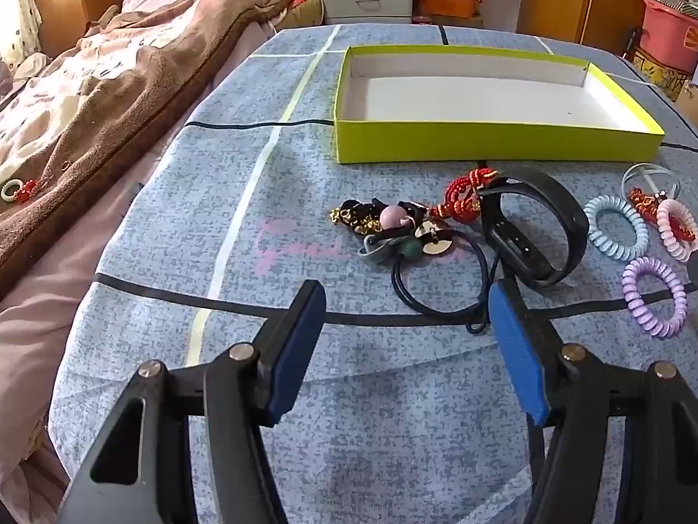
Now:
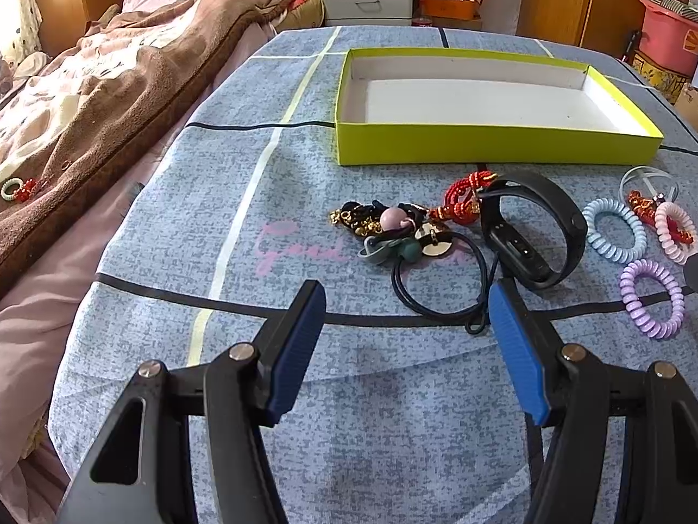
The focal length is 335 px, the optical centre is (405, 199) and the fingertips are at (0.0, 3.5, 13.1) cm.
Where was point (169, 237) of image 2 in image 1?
[168, 237]
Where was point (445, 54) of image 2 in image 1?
[445, 51]
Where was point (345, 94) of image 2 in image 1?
[344, 92]
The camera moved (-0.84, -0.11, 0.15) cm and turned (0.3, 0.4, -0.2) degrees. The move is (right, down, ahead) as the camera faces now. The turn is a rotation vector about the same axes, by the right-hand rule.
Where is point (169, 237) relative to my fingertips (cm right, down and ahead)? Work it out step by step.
Match in image 1: (168, 237)
Lens distortion: too large to triangulate
Depth ≈ 17.0 cm
Right of the camera ≈ -14.7 cm
Down from the camera ≈ 2.4 cm
From the fingertips = (right, down, depth) − fingertips = (-14.7, 2.4, 17.0) − (0.0, 3.5, 13.1) = (-14.7, -1.1, 3.9) cm
Would the fingertips close on that exact spot? no
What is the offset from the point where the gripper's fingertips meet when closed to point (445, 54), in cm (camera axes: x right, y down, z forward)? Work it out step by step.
Match in image 1: (445, 51)
Lens distortion: small
Corrected for the turn = (445, 51) rotated by (-0.3, -0.4, 0.2) degrees = (443, 53)
Disparity in x = 443 − 445 = -2 px, too small to triangulate
Depth ≈ 32.0 cm
Right of the camera ≈ 4.1 cm
Down from the camera ≈ -15.0 cm
From the fingertips = (right, down, depth) − fingertips = (4.1, -15.0, 32.0) − (0.0, 3.5, 13.1) = (4.1, -18.5, 18.9) cm
Would the fingertips close on that exact spot? no
